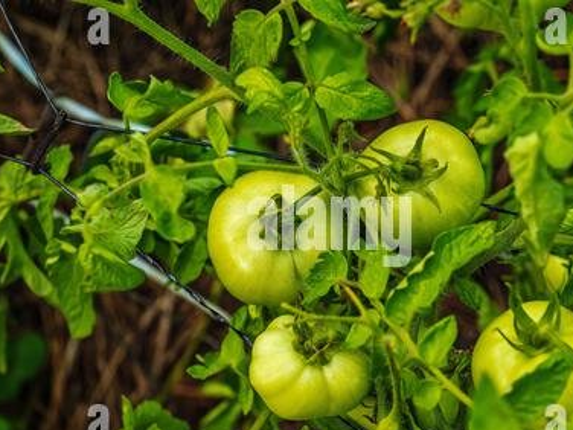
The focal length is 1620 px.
lens-to-tomato calyx seen at 409,171 distance (cm): 84.2
distance camera to the tomato leaf seen at 535,194 (cm): 71.1
the unripe tomato seen at 521,363 camera distance (cm): 80.8
deeper of the point at 8,220 and the point at 241,229: point at 8,220
